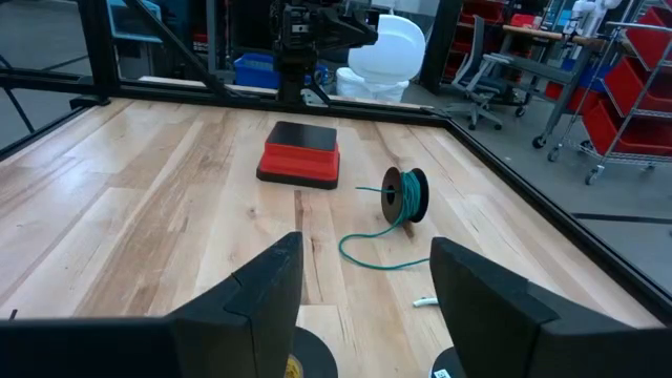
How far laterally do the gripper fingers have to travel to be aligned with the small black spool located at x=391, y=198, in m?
I'd say 0.055 m right.
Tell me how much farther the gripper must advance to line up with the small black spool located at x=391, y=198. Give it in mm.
295 mm more.
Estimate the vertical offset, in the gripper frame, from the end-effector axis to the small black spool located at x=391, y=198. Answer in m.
Move 0.102 m down.
